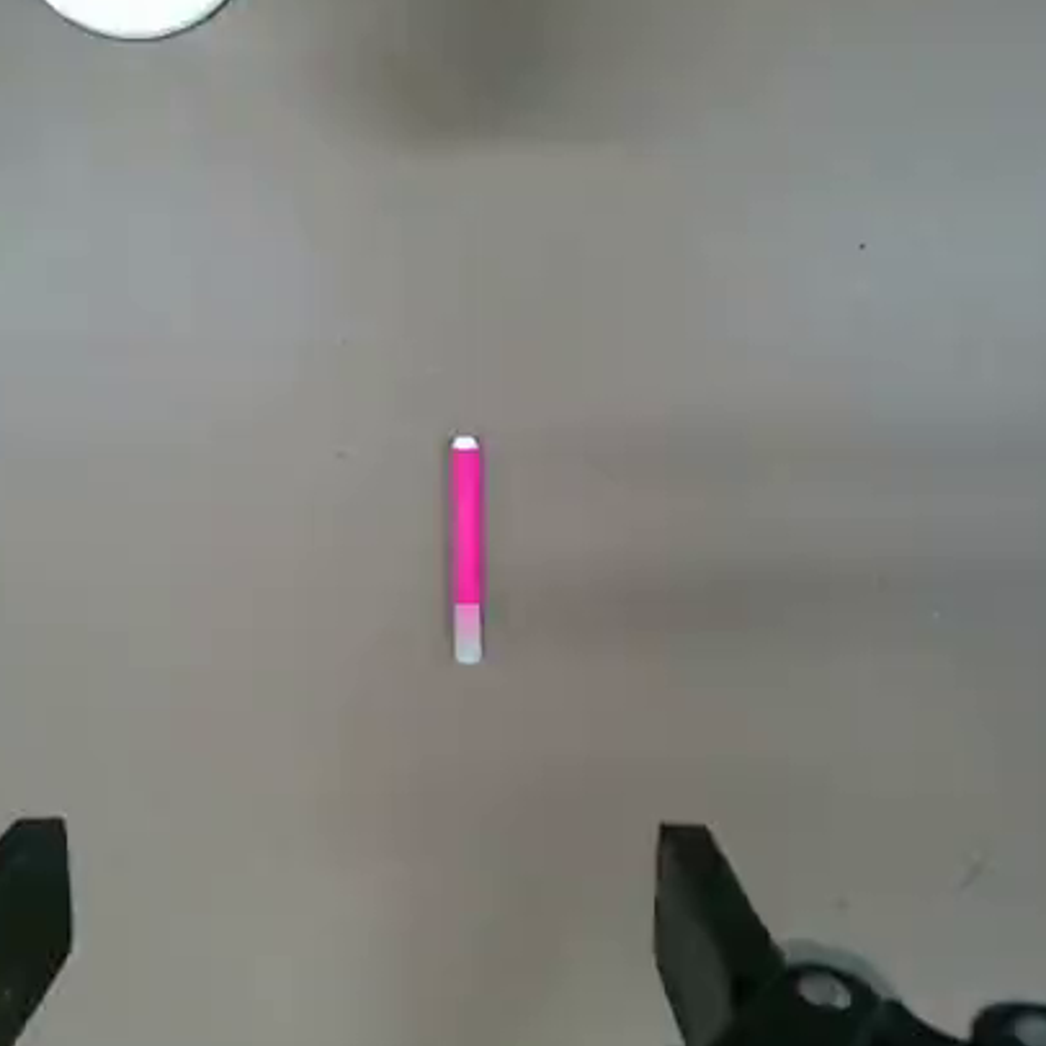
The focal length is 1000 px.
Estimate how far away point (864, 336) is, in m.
0.572
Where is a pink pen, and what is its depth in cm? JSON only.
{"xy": [465, 547], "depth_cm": 58.3}
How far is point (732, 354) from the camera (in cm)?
57.3
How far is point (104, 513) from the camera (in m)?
0.584
